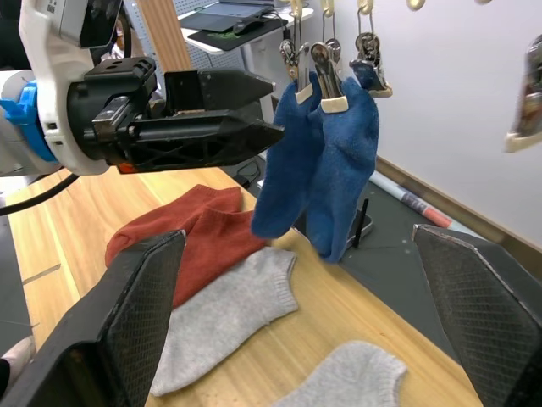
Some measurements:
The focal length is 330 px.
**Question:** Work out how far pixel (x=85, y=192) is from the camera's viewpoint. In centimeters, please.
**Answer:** About 53.3 centimeters.

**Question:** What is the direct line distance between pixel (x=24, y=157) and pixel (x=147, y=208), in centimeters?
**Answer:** About 30.8 centimeters.

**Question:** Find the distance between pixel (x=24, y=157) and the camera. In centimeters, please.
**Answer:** About 18.4 centimeters.

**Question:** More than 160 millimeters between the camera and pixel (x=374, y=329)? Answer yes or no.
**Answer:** Yes.

